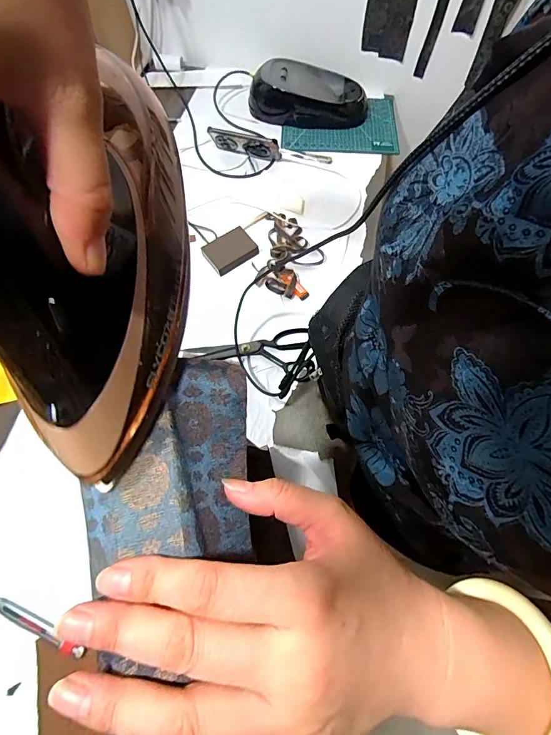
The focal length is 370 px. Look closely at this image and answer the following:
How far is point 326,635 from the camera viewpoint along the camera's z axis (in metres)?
0.16

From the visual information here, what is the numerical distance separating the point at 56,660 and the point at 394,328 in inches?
24.72

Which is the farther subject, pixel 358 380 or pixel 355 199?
pixel 355 199

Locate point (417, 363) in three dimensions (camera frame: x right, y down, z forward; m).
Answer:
(0.086, -0.005, 0.218)

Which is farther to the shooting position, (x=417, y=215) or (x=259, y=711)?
(x=417, y=215)

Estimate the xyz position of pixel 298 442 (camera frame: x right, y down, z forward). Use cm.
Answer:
(4.2, 11.3, 63.5)

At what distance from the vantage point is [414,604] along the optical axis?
0.651 ft

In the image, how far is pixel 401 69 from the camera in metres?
0.85

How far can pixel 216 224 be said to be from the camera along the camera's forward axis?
2.516ft

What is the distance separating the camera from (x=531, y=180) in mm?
127

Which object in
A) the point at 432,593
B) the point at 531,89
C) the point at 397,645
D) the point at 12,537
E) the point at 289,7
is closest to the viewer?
the point at 531,89

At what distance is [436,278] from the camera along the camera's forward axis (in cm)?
19.0

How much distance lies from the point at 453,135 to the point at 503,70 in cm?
3.6

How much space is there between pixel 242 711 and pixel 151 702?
1.29 inches

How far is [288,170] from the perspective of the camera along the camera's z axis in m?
0.83

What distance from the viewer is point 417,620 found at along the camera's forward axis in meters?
0.20

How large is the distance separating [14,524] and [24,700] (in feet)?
0.66

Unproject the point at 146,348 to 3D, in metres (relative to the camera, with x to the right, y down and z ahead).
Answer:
(-0.061, -0.012, 0.184)

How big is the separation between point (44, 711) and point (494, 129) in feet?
2.47

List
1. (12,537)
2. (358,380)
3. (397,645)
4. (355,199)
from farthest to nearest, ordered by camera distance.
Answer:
(355,199) > (12,537) > (358,380) > (397,645)

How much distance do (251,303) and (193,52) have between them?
0.90 meters

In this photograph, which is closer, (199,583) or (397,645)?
(199,583)

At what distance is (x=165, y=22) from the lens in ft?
2.88
